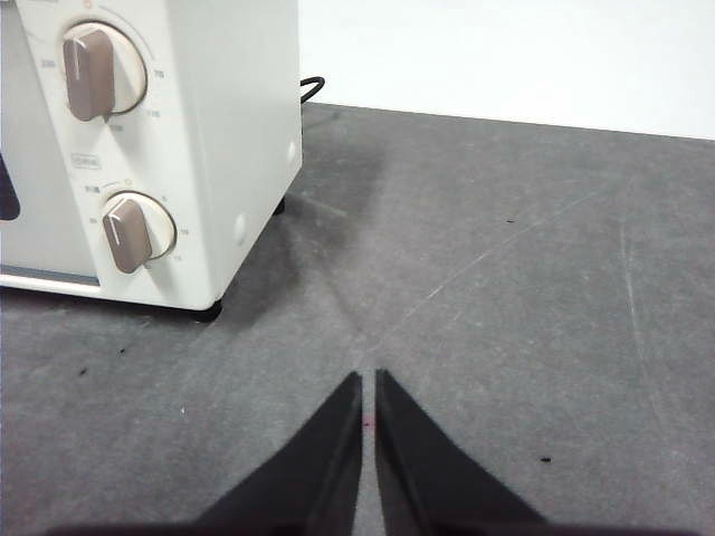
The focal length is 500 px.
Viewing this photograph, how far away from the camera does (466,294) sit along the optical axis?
0.348m

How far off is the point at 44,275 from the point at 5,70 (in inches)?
4.50

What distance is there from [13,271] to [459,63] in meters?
0.537

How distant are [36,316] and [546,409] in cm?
30.0

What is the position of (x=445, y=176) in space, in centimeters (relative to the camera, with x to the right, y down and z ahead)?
(7.9, -9.0, 50.8)

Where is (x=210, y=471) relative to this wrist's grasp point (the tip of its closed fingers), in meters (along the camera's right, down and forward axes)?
(-0.071, 0.063, 0.105)

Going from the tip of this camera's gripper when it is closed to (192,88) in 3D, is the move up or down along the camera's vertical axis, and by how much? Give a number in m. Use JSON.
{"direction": "up", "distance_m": 0.107}

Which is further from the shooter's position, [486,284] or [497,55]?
[497,55]

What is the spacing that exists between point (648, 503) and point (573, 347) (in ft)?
0.327

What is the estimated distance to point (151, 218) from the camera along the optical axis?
0.800 feet

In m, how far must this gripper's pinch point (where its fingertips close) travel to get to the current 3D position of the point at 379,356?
0.172

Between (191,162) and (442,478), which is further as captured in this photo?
(191,162)

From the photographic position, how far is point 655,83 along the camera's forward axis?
24.13 inches

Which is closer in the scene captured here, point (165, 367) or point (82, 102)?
point (82, 102)

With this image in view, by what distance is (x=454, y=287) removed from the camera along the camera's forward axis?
35.4cm

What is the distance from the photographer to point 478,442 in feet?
0.815

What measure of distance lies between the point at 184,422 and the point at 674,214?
448mm

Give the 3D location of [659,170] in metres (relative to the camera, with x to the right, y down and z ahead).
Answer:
(0.321, -0.105, 0.554)

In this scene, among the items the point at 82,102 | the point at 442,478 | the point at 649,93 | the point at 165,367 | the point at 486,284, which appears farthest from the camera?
the point at 649,93

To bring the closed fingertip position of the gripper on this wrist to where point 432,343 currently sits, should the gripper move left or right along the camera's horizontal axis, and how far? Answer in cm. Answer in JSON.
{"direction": "right", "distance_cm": 3.9}

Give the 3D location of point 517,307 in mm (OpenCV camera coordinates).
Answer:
(102, 28, 339)

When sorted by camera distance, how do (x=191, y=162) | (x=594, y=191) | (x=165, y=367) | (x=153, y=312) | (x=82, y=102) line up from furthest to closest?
(x=594, y=191), (x=153, y=312), (x=165, y=367), (x=191, y=162), (x=82, y=102)

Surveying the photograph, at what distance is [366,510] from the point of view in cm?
21.8

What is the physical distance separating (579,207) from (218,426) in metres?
0.373

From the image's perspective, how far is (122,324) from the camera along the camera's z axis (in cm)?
30.3

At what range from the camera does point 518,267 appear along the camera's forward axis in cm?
38.0

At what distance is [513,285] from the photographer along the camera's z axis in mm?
360
